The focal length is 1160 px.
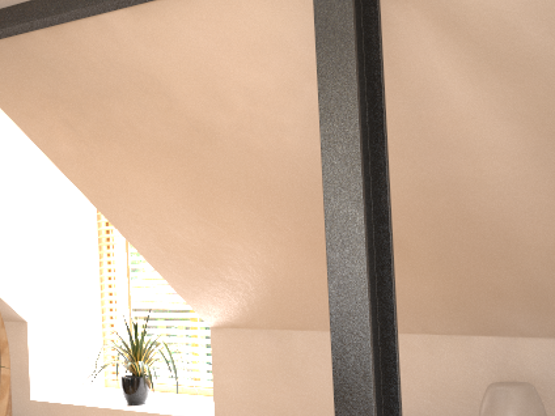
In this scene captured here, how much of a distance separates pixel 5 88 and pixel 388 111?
1689mm

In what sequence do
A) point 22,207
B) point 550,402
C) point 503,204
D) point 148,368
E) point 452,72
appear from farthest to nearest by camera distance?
1. point 22,207
2. point 148,368
3. point 550,402
4. point 503,204
5. point 452,72

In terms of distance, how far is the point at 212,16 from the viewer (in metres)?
3.89

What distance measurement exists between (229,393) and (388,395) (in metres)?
2.55

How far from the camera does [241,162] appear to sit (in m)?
4.55

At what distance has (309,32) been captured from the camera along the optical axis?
379 cm

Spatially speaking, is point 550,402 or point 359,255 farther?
point 550,402

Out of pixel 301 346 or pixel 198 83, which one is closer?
pixel 198 83

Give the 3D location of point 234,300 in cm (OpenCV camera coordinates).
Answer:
(-20, 44, 552)

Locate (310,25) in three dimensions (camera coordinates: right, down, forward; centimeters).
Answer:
(10, -59, 376)

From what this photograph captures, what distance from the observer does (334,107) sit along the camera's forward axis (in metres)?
3.28

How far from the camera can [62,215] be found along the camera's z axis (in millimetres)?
7029

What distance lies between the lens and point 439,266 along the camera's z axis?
4.63m

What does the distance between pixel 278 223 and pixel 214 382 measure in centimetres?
137

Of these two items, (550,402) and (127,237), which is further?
(127,237)

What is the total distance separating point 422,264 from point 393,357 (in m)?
1.38

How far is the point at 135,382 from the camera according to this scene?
6.38m

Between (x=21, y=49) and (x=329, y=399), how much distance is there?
2.17 metres

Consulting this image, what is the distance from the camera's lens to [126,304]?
284 inches

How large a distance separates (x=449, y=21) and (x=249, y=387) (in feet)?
8.84

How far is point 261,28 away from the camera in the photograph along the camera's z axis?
12.6 ft

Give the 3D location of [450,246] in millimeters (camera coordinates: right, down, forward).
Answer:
(645, 145, 4491)

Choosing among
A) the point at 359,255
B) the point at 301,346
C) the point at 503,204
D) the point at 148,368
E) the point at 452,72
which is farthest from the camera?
the point at 148,368
